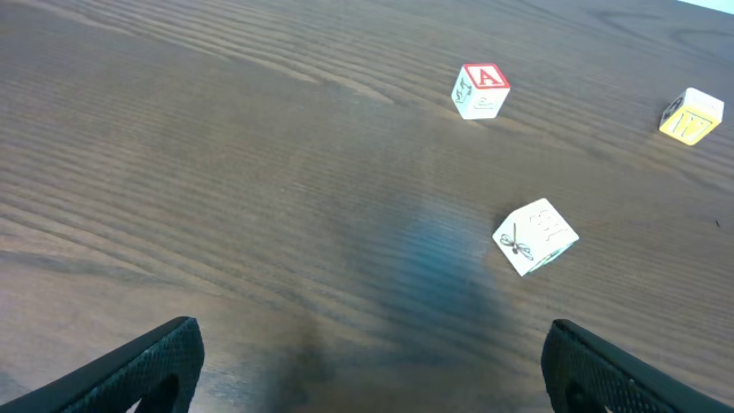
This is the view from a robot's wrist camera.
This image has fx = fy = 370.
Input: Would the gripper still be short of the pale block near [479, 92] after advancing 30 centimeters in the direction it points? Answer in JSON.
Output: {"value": false}
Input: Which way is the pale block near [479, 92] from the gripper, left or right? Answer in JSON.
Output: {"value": "right"}
